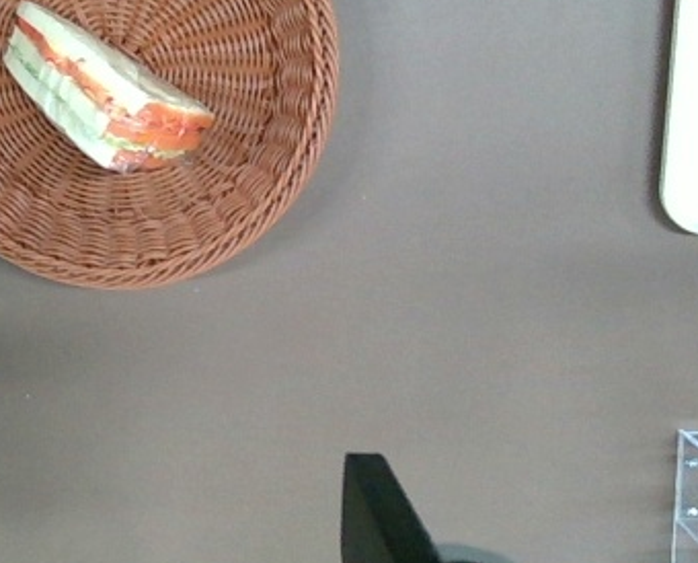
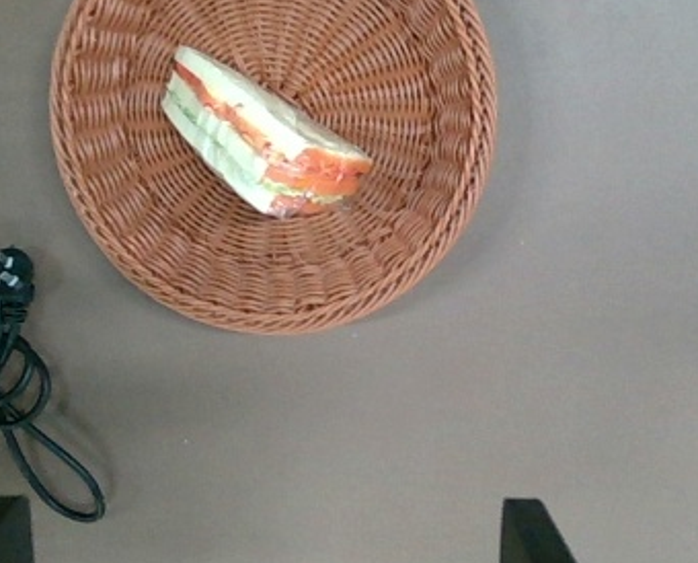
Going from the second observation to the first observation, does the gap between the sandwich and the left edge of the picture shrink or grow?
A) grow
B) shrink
B
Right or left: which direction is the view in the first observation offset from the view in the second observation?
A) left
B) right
B
